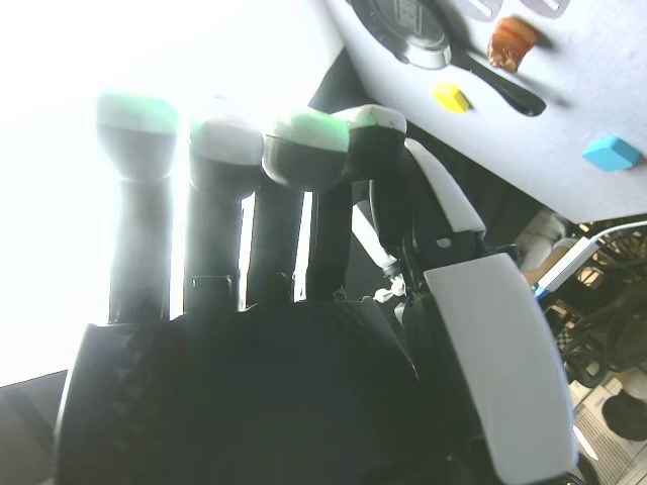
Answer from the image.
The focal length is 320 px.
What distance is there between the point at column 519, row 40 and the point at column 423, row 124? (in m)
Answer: Close to 0.425 metres.
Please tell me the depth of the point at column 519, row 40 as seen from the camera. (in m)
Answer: It's roughly 0.283 metres from the lens.
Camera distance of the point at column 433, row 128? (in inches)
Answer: Roughly 26.5 inches from the viewpoint.
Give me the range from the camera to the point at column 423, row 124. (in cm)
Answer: Its depth is about 69.6 centimetres.
